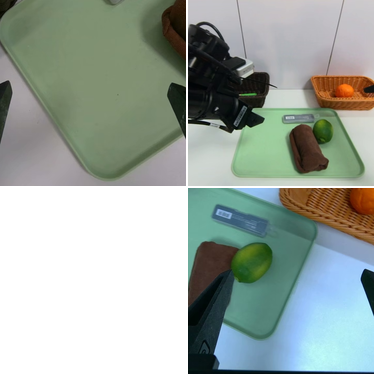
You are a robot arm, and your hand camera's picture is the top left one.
Q1. distance the surface at (x=54, y=172) and the surface at (x=32, y=150)
In millimeters, please.
A1. 41mm

Q2. What's the distance from my viewpoint to the surface at (x=93, y=102)? In millimeters, please.
A2. 283mm

Q3. What is the distance between the surface at (x=25, y=7) and the surface at (x=125, y=150), measured point to point? In millimeters, please.
A3. 242mm

Q4. If I'm looking through this camera, how far away is the surface at (x=123, y=58)? In millimeters, please.
A4. 288mm

